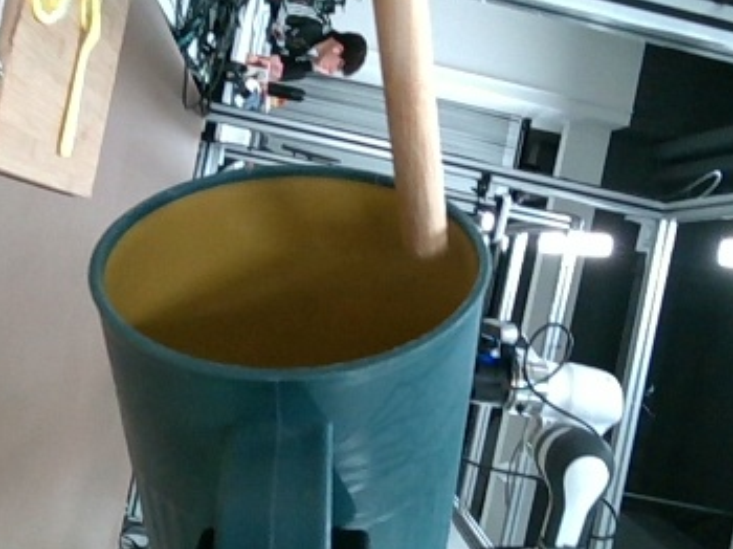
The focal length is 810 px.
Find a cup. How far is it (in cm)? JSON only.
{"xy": [258, 288], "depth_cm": 20.1}
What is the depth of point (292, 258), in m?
0.20
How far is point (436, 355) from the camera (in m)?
0.14
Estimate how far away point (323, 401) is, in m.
0.13
